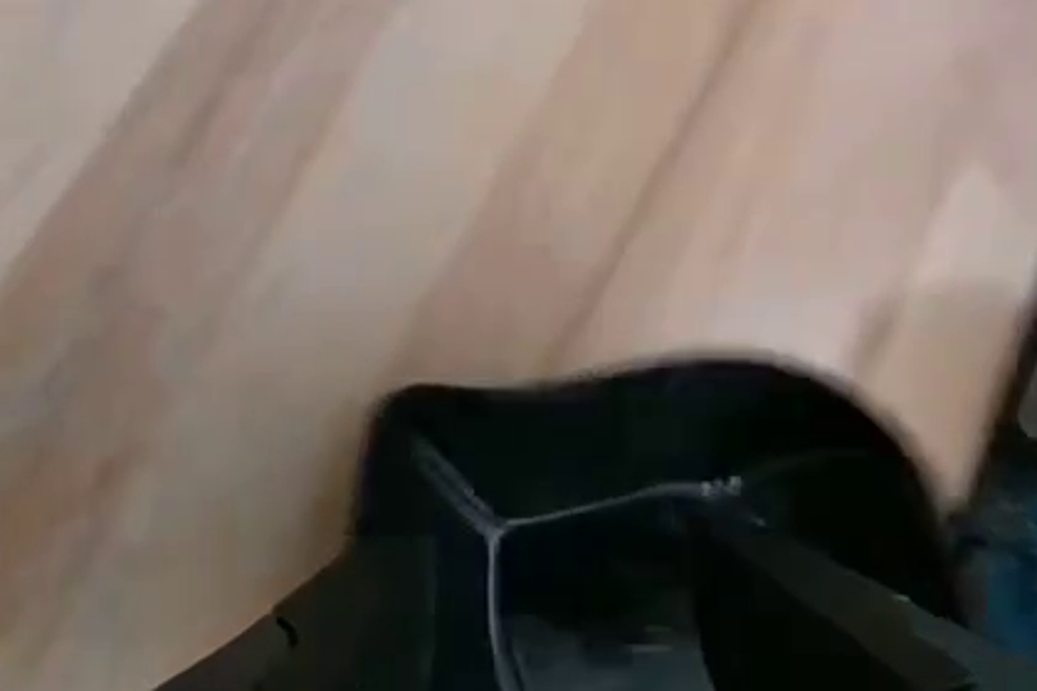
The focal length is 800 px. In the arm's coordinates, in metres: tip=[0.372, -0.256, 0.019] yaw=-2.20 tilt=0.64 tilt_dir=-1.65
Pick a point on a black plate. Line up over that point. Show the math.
Black plate: at (672, 499)
Spot straight below the gripper: (489, 517)
Error right in the picture: about 0.030 m
Error up in the picture: about 0.002 m
Picture right, in the arm's axes = (cos(yaw), sin(yaw)) = (cos(-2.20), sin(-2.20)) = (-0.589, -0.808)
Picture up, in the arm's axes = (-sin(yaw), cos(yaw)) = (0.808, -0.589)
Move = error right * picture right + error up * picture up = 0.030 * (-0.589, -0.808) + 0.002 * (0.808, -0.589) = (-0.016, -0.025) m
Target = tip + move = (0.372, -0.256) + (-0.016, -0.025) = (0.356, -0.281) m
Distance to move = sqrt((-0.016)^2 + (-0.025)^2) = 0.030 m
Lined up to begin with (within 0.02 m)? 0.030 >= 0.02, so no
